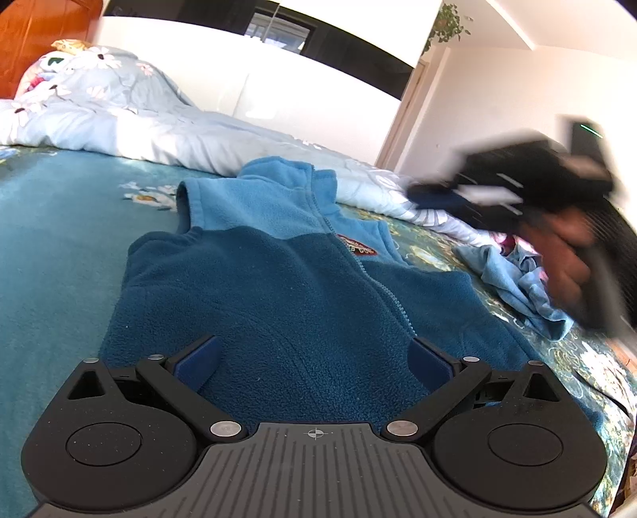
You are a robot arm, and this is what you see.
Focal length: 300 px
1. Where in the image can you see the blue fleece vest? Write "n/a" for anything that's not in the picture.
[303, 287]
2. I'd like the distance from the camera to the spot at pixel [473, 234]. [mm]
Its depth is about 736 mm.
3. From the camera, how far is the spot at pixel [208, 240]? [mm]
It's 233 mm away.
